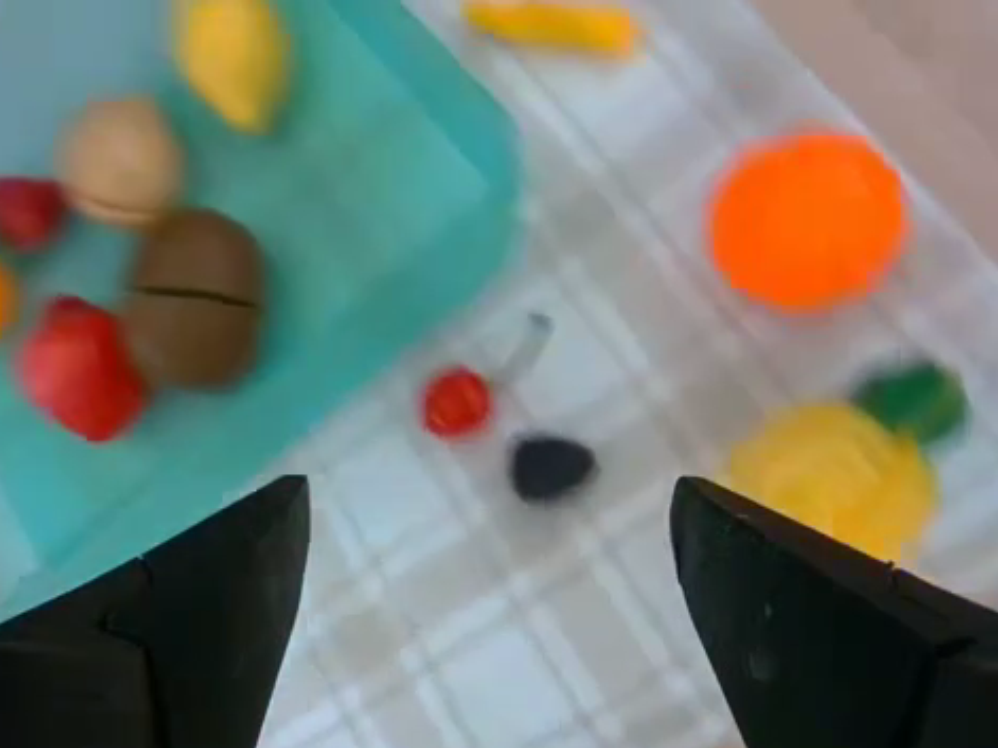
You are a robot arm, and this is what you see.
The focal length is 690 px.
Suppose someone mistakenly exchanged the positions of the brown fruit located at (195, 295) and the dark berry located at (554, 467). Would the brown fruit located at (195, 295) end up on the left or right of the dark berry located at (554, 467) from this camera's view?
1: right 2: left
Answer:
1: right
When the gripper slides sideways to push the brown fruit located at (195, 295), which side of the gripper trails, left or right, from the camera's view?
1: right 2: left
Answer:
1: right
